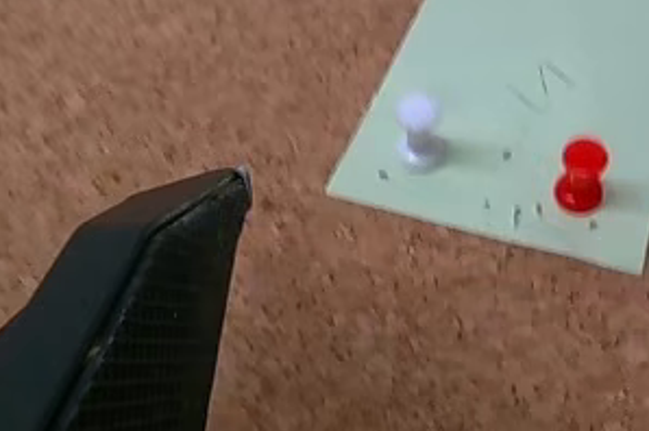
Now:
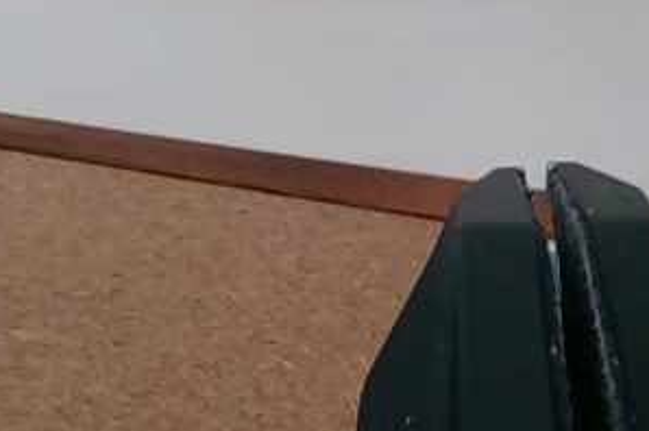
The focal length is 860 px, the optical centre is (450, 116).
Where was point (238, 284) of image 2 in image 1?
out of view
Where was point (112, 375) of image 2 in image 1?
out of view
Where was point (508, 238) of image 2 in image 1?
on the gripper
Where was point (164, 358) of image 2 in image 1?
out of view
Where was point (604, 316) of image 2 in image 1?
on the gripper
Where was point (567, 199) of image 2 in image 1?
on the gripper
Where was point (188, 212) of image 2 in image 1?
out of view
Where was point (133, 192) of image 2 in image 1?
out of view
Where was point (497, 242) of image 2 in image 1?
on the gripper
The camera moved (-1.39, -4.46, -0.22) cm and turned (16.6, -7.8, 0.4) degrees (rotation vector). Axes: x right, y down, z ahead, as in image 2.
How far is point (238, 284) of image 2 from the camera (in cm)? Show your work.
In image 1: out of view, so can't triangulate
Estimated depth ≈ 22.8 cm
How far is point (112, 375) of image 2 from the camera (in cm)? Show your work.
In image 1: out of view, so can't triangulate
Estimated depth ≈ 20.4 cm
